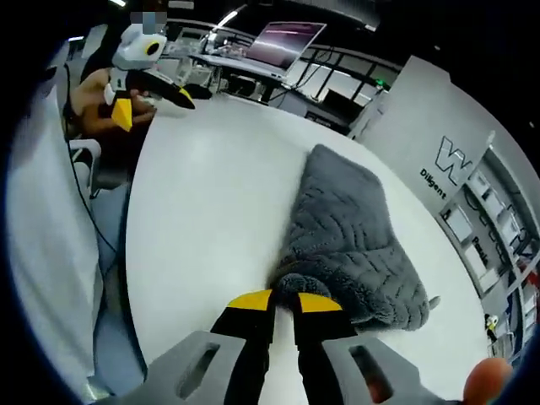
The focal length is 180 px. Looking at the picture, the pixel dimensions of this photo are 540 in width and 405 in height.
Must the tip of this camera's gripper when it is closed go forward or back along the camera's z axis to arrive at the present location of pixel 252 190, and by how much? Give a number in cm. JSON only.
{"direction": "forward", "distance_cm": 7.4}

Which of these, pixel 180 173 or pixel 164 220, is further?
pixel 180 173

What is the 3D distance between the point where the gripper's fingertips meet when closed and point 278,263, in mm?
24

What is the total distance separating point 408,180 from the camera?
2095 mm

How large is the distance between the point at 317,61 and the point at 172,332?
5737mm

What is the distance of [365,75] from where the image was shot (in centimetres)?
272.6

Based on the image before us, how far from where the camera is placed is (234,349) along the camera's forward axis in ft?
0.165

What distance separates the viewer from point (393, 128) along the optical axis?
205.8cm

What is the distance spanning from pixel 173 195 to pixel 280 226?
109 millimetres

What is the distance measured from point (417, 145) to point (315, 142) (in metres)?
2.461

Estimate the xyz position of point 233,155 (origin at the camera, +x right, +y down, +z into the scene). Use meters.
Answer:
(-0.064, -0.076, 0.237)

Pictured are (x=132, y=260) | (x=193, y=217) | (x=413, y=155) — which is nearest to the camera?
(x=132, y=260)

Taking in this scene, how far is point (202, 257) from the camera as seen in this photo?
0.119 m

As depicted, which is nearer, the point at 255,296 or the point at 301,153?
the point at 255,296

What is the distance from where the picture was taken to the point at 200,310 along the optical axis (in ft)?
0.303

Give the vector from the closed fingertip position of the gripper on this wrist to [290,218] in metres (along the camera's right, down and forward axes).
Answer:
(0.002, -0.046, 0.068)

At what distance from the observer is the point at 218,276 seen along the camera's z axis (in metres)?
0.115

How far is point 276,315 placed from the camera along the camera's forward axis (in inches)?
4.40

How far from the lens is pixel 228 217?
0.517ft

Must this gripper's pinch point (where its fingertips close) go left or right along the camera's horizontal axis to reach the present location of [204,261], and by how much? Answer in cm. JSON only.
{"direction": "left", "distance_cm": 6.5}

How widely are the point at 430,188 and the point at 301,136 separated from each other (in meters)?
2.494

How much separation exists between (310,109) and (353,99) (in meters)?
1.965

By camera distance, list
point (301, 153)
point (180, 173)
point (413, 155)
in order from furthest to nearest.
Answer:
point (413, 155) → point (301, 153) → point (180, 173)

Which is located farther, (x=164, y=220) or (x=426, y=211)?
(x=426, y=211)

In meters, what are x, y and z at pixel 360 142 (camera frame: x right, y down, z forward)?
(1.278, -1.060, 2.451)

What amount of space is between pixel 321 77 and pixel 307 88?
1.820 feet

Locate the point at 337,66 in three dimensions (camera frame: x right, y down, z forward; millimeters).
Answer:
(1480, -3608, 3229)
